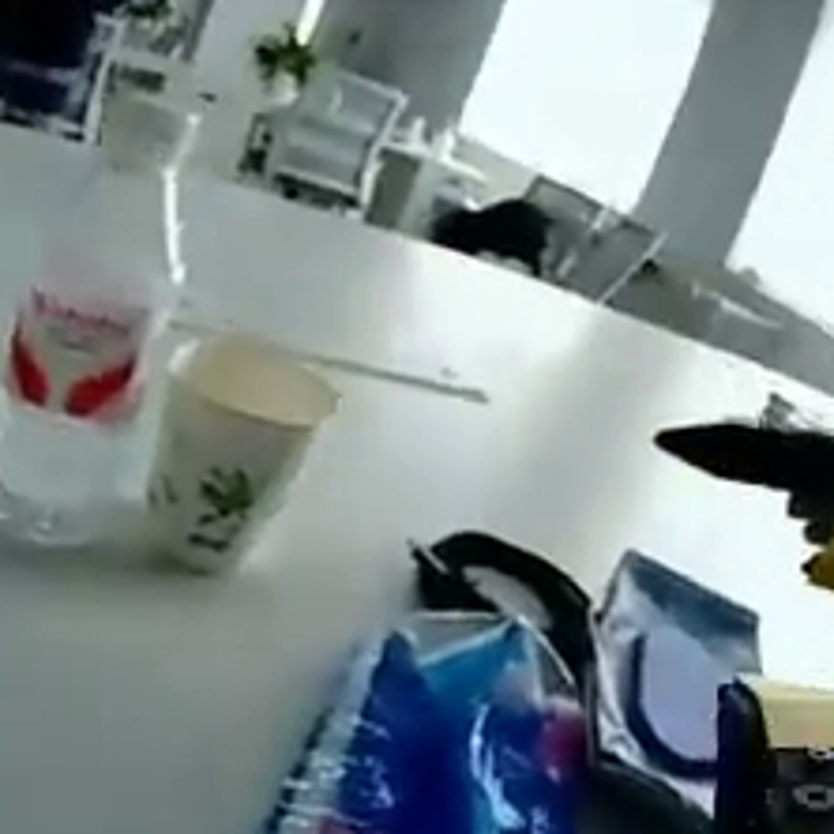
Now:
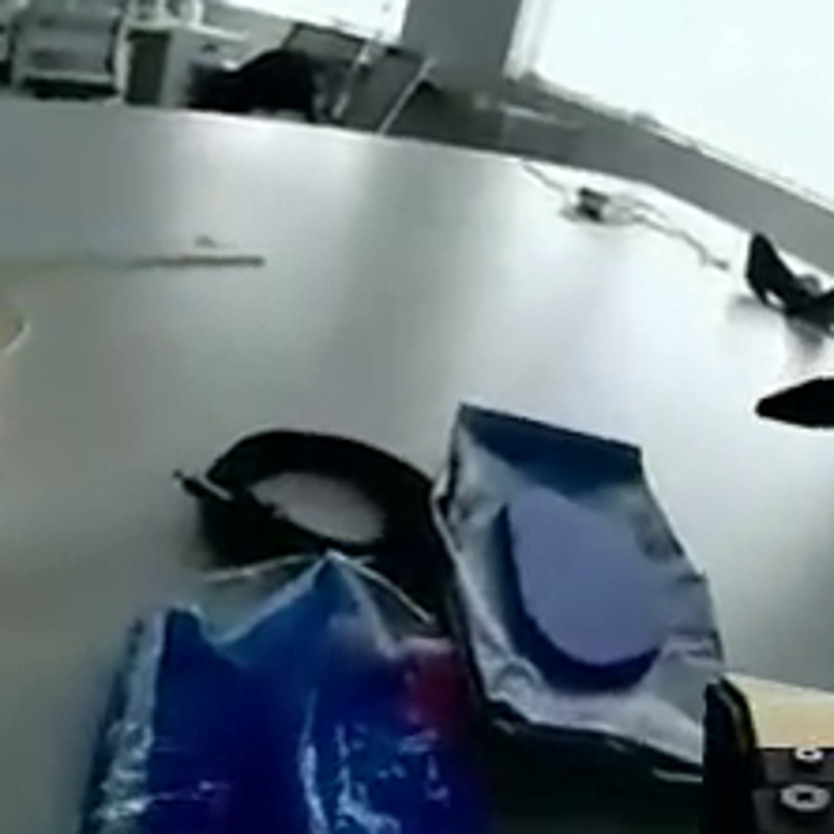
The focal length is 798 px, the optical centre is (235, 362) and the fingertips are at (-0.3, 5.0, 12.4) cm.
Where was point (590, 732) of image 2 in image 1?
[668, 786]
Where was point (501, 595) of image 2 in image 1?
[626, 691]
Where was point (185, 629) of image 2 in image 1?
[399, 648]
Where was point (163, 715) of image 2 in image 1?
[372, 702]
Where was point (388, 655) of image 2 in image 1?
[538, 704]
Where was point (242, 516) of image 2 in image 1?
[449, 587]
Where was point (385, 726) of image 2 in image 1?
[523, 752]
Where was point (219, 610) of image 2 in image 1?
[427, 639]
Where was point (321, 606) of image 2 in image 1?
[501, 653]
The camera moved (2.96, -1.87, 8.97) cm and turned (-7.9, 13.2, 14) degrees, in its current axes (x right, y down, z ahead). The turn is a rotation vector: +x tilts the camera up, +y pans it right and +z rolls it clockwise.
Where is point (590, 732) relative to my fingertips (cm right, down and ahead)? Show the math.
Same point in image 1: (668, 786)
Lens distortion: too large to triangulate
Depth by eye ≈ 19.1 cm
Right of the camera ≈ 10.0 cm
Down from the camera ≈ 10.4 cm
From the fingertips = (right, down, depth) - fingertips = (10.0, 10.4, 19.1) - (-0.3, 5.0, 12.4) = (10.3, 5.4, 6.7) cm
Between the fingers? no
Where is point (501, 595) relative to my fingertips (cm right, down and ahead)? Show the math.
Same point in image 1: (626, 691)
Lens distortion: too large to triangulate
Depth by eye ≈ 27.0 cm
Right of the camera ≈ 9.7 cm
Down from the camera ≈ 8.5 cm
From the fingertips = (right, down, depth) - fingertips = (9.7, 8.5, 27.0) - (-0.3, 5.0, 12.4) = (10.0, 3.5, 14.6) cm
Between the fingers? no
